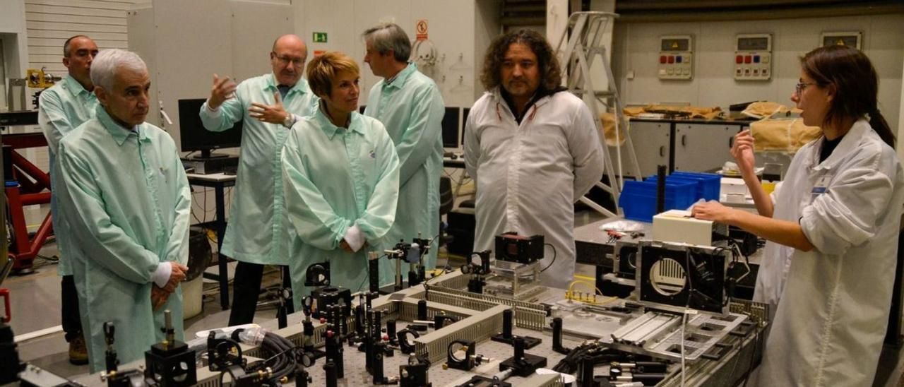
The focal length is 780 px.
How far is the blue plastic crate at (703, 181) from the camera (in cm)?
332.2
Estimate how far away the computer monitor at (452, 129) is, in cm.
603.9
